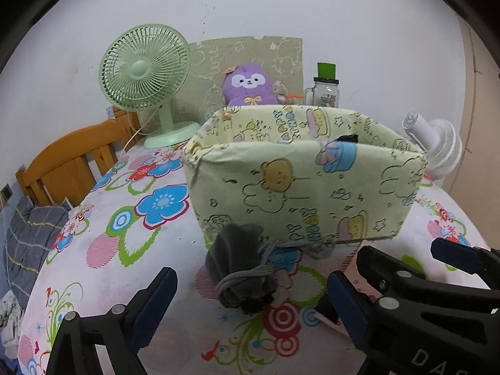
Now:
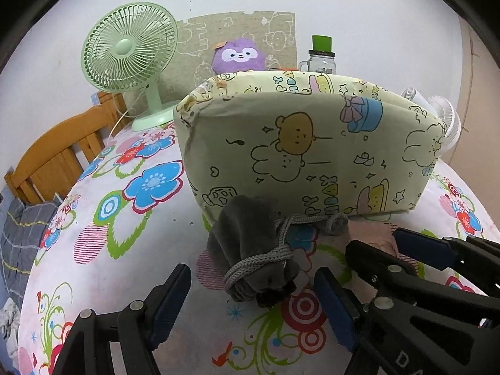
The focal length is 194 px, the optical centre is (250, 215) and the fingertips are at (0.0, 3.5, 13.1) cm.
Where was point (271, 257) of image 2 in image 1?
[253, 273]
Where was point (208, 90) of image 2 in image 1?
[214, 126]
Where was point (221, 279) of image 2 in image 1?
[214, 290]
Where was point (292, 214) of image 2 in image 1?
[277, 239]
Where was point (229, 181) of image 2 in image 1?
[225, 211]
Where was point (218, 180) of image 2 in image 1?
[216, 209]
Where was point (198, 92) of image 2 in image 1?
[204, 130]
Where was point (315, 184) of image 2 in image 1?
[297, 215]
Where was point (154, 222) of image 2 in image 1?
[162, 238]
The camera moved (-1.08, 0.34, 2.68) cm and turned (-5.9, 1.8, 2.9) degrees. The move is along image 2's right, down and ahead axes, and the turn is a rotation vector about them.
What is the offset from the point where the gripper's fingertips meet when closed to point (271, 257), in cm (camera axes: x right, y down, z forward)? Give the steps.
Same point in image 1: (253, 273)
Lens distortion: small
Without the rotation = (253, 273) rotated by (5.9, -1.8, -2.9) degrees = (249, 252)
Shift in x = 249 - 271 = -22 px
Pixels from centre = 249 - 250 = -1 px
Depth = (focal length × move right - pixels from centre × move ahead) / shift = (194 × (-1.08) - (-1) × 2.68) / (-22) = (-209.52 - (-2.68)) / (-22) = -206.84 / (-22) = 9.4 cm
Right of the camera = (x - centre x) × depth / focal length = (271 - 250) × 9.4 / 194 = 1.0 cm
Down from the camera = (y - centre y) × depth / focal length = (257 - 215) × 9.4 / 194 = 2.0 cm
Offset = (right, down, depth) - fingertips = (1.0, 2.0, 9.4) - (0.0, 3.5, 13.1) = (1.0, -1.5, -3.7) cm
Would closing now pinch that exact spot? no
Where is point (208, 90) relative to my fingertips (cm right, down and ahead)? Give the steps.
Same point in image 1: (214, 126)
Lens distortion: too large to triangulate
Estimated depth ≈ 14.0 cm
Right of the camera ≈ -3.6 cm
Down from the camera ≈ -10.8 cm
Offset = (right, down, depth) - fingertips = (-3.6, -10.8, 14.0) - (0.0, 3.5, 13.1) = (-3.6, -14.3, 0.9) cm
Would closing now pinch that exact spot? no
